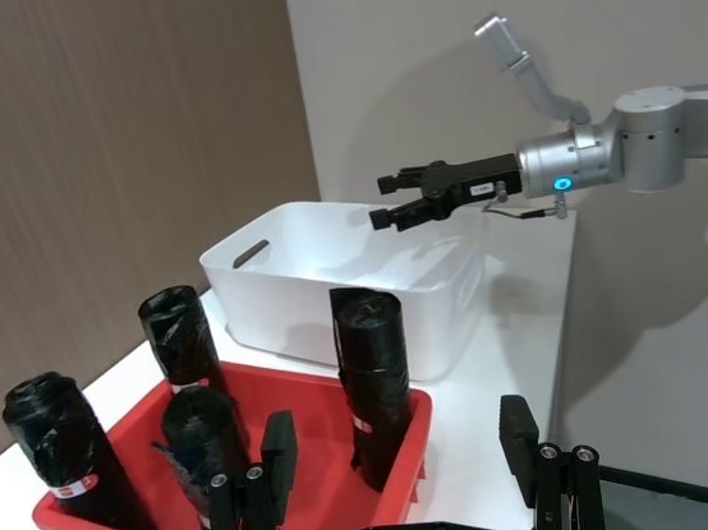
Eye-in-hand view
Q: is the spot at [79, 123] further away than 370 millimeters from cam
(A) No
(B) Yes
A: B
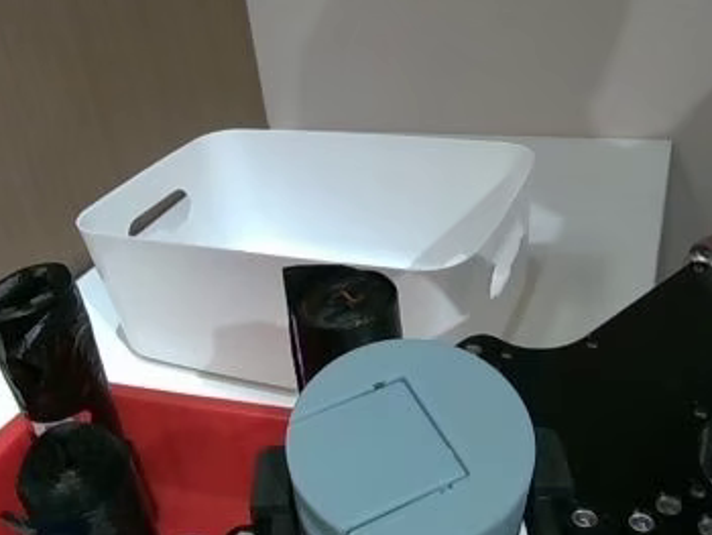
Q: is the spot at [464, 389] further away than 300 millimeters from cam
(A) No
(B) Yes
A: A
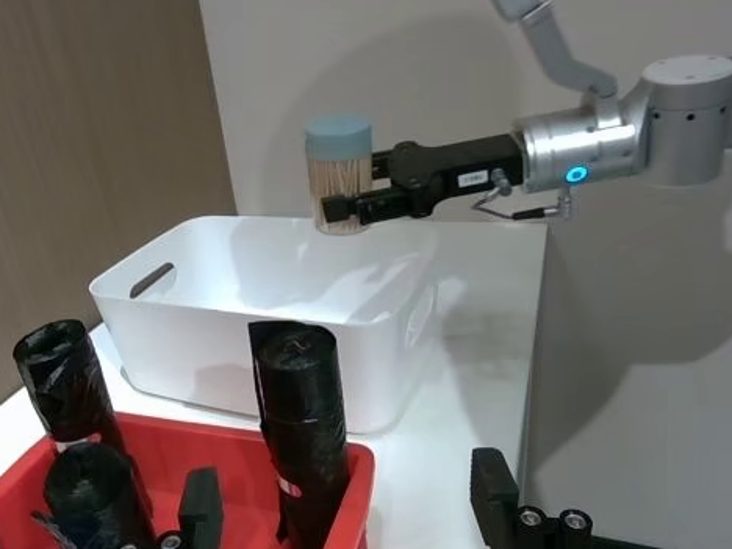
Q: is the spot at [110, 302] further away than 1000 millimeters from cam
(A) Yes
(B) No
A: B
